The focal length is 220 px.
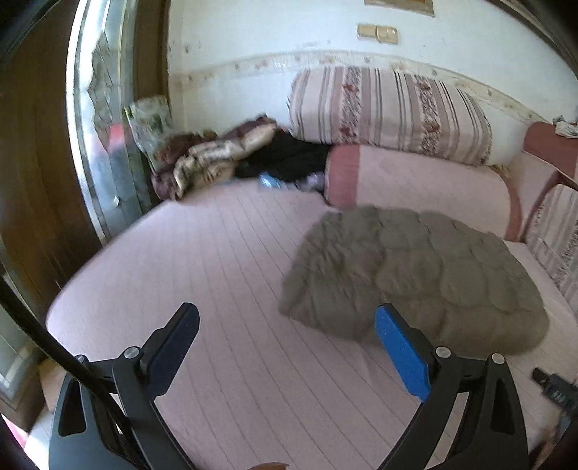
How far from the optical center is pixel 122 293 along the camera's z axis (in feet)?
1.142

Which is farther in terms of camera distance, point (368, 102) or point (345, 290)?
point (368, 102)

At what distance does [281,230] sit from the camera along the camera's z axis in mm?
548

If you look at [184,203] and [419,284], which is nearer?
[419,284]

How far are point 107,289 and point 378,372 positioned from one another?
1.711ft

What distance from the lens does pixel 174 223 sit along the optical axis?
582 millimetres

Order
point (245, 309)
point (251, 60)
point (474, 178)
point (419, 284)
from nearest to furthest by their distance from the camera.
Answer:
point (419, 284), point (245, 309), point (474, 178), point (251, 60)

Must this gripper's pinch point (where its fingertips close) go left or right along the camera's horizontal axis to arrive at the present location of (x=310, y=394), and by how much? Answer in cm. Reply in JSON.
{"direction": "right", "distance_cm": 2.8}

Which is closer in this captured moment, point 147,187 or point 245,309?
point 245,309

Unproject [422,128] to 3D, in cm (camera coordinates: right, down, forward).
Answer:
(44.1, -37.5, 56.0)

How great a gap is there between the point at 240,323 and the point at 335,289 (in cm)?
15.2

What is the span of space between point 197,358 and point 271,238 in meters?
0.323

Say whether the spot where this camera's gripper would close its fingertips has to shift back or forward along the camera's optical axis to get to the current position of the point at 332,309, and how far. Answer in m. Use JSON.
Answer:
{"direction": "forward", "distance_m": 0.131}

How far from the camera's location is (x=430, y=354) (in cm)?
6.3

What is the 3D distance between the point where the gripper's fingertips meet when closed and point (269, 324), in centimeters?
20.6

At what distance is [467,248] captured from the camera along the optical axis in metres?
0.308

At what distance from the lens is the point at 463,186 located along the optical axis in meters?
0.567

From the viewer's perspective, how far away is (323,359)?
27.0 cm

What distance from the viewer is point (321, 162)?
0.768 meters

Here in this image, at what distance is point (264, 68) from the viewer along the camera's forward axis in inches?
30.31

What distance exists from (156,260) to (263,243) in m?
0.251

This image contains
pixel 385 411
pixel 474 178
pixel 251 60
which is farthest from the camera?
pixel 251 60

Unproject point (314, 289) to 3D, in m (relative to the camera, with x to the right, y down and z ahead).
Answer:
(0.033, 0.059, 0.272)

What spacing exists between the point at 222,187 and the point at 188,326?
73.8 cm

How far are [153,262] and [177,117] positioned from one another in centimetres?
92.2

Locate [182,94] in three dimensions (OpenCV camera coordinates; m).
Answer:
(-0.568, -0.799, 0.905)

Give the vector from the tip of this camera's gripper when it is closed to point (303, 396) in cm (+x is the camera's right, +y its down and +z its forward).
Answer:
(1.9, 15.2, 9.3)
